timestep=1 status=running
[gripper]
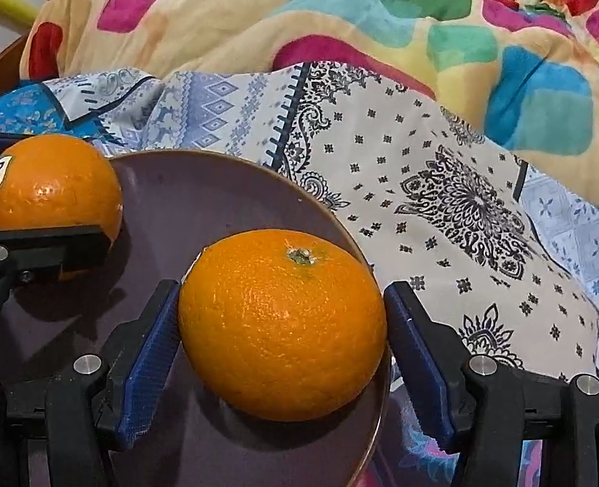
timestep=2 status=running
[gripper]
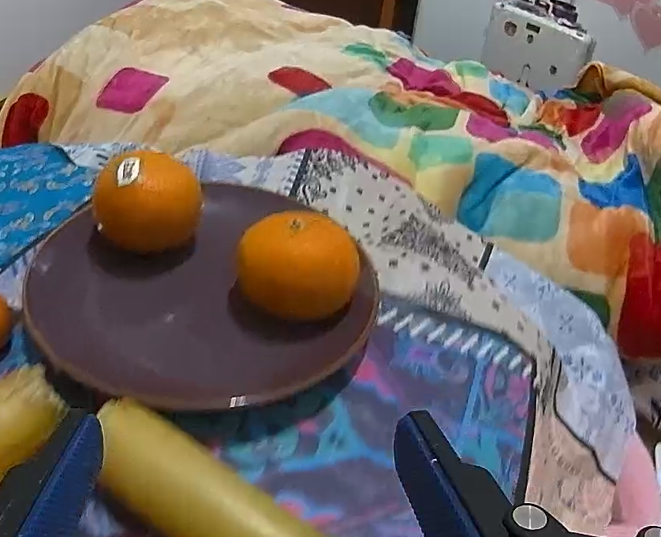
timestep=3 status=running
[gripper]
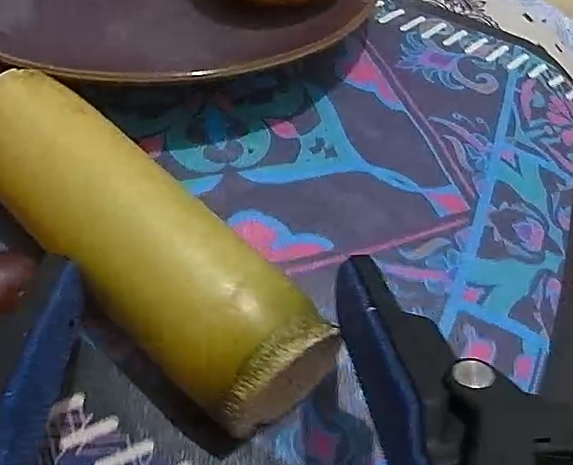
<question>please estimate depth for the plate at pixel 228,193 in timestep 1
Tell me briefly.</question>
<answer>Estimated at 176 millimeters.</answer>
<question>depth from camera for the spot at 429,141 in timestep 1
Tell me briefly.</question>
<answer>243 millimeters or so.</answer>
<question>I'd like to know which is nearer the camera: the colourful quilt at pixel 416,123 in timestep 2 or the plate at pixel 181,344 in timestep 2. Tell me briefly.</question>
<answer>That would be the plate.</answer>
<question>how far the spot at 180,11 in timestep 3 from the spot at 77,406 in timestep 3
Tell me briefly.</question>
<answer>About 152 millimeters, straight-line.</answer>
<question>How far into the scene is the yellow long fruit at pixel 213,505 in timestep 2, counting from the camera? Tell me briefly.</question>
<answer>That's 145 millimeters.</answer>
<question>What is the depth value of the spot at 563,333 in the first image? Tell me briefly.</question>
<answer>The spot at 563,333 in the first image sits about 141 millimeters away.</answer>
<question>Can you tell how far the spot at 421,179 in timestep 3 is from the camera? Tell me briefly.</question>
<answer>174 millimeters from the camera.</answer>
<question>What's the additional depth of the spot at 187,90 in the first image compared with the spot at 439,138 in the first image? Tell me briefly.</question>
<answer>57 millimeters more distance.</answer>
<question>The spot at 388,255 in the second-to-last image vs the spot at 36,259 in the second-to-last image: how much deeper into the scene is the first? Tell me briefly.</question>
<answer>74 millimeters farther.</answer>
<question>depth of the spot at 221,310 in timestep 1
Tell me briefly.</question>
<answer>The depth is 92 millimeters.</answer>
